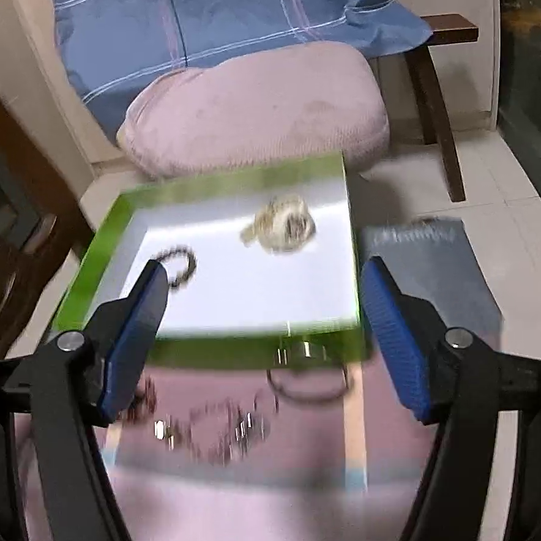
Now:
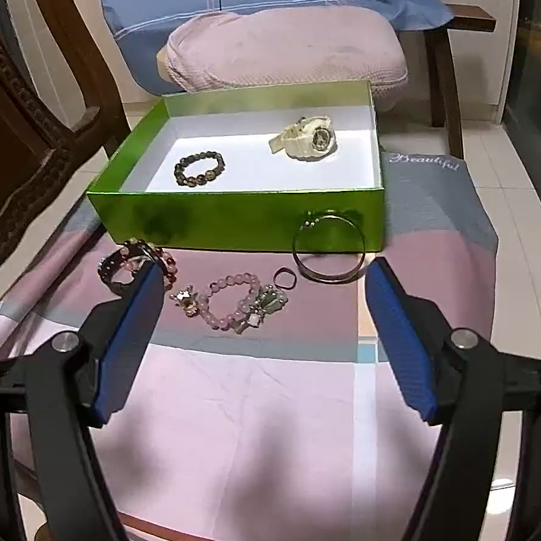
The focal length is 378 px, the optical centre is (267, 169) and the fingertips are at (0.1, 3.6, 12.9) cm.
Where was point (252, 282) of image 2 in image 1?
[232, 408]
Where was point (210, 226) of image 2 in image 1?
[186, 354]
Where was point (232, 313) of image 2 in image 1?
[214, 444]
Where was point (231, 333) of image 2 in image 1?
[215, 465]
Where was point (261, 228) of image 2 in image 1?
[238, 352]
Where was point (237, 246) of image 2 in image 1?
[215, 367]
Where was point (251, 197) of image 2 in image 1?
[225, 335]
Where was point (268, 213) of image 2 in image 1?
[244, 343]
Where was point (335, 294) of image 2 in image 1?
[318, 420]
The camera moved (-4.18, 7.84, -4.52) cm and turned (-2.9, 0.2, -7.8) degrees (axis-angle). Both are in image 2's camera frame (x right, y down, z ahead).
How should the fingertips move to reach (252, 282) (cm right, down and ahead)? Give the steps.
Same point in image 1: (232, 408)
Lens distortion: too large to triangulate
Estimated depth: about 31.1 cm
Right of the camera: about -1.3 cm
Down from the camera: about 9.6 cm
Offset = (right, down, depth) - fingertips = (-1.3, 9.6, 31.1) - (0.1, 3.6, 12.9) = (-1.4, 6.0, 18.2) cm
Would closing now pinch that exact spot? no
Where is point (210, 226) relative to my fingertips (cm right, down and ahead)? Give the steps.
Same point in image 1: (186, 354)
Lens distortion: too large to triangulate
Estimated depth: about 33.0 cm
Right of the camera: about -5.1 cm
Down from the camera: about 5.1 cm
Offset = (right, down, depth) - fingertips = (-5.1, 5.1, 33.0) - (0.1, 3.6, 12.9) = (-5.2, 1.5, 20.1) cm
Would closing now pinch that exact spot? no
